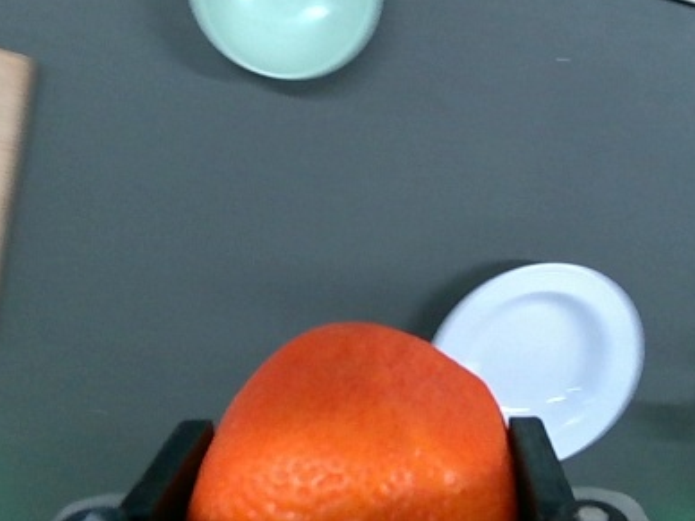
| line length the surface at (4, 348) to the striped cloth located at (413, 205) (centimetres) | Not found |
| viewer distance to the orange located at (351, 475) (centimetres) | 13.9 |
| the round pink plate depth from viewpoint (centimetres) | No round pink plate in view |
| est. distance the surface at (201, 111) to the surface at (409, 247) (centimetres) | 21.7 |
